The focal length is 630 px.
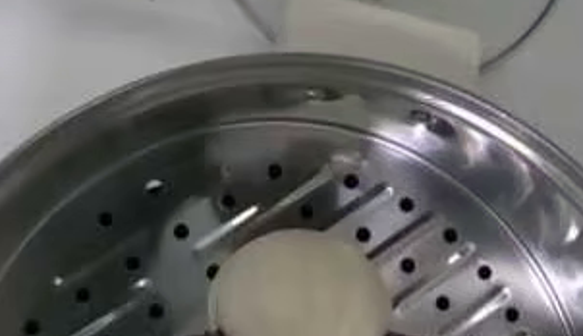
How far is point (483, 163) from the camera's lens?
0.262 meters

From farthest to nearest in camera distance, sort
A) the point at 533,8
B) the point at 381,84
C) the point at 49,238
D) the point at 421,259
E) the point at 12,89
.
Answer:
the point at 533,8 → the point at 12,89 → the point at 421,259 → the point at 49,238 → the point at 381,84

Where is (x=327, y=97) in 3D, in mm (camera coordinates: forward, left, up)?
(259, -14, 28)

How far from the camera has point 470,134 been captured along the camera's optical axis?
0.803 feet

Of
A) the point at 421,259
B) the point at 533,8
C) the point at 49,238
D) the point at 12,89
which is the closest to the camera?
the point at 49,238

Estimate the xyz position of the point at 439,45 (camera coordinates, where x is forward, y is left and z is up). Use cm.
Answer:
(25.1, -5.7, 4.8)

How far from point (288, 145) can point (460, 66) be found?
84 millimetres

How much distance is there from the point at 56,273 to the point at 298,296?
111 millimetres

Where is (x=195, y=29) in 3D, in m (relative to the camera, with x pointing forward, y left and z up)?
(0.448, 0.068, 0.097)

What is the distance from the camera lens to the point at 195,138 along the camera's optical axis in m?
0.284

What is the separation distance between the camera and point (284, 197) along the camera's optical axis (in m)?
0.288

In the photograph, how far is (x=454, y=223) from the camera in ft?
0.970

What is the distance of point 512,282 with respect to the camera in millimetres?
294

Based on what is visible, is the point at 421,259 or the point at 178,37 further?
the point at 178,37

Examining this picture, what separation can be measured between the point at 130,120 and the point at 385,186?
127 millimetres

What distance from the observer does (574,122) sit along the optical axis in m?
0.478

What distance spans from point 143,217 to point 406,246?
0.120 m

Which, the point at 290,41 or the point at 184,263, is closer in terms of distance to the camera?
the point at 290,41

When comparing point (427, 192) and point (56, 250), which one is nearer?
point (56, 250)

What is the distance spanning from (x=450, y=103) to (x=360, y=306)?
80 mm

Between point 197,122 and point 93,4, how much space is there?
0.222 m

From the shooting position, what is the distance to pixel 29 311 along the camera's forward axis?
26.2 centimetres

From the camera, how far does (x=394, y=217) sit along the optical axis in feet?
0.965
